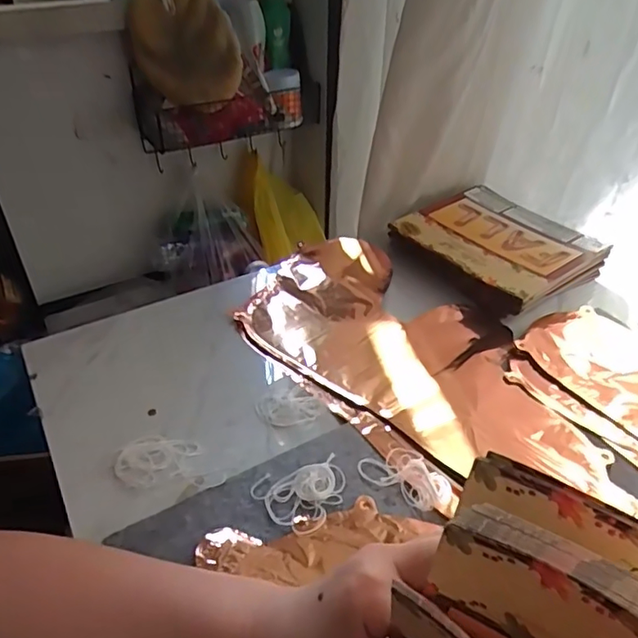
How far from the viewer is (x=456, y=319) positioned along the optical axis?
597 mm

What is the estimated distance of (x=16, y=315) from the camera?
1.139 meters

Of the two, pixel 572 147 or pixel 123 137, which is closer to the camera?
pixel 572 147

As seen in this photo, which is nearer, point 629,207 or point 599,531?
point 599,531

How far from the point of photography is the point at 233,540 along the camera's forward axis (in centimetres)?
38.9

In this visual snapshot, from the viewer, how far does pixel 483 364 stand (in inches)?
20.95

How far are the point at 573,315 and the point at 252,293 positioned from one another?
348 mm

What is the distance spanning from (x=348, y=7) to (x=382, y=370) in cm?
51.5

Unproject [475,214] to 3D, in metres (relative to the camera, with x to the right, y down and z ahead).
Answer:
(0.195, -0.130, 0.695)

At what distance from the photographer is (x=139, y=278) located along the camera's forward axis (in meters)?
1.160

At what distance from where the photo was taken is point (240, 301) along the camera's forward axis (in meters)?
0.610

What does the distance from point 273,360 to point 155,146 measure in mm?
660

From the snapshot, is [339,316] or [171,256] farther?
[171,256]

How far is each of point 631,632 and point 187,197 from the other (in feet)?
3.530

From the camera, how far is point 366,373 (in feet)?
1.724

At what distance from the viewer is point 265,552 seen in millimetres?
386

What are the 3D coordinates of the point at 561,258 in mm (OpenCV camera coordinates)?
(276, -69, 632)

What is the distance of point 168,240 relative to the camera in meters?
1.096

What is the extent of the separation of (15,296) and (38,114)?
389 millimetres

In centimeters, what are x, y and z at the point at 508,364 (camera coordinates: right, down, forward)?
(18.1, 4.3, 53.1)

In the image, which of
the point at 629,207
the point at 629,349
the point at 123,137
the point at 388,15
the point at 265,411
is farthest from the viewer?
the point at 123,137

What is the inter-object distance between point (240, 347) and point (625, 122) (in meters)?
0.459

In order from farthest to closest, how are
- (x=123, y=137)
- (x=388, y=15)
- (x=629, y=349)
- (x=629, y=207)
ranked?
(x=123, y=137) → (x=388, y=15) → (x=629, y=207) → (x=629, y=349)
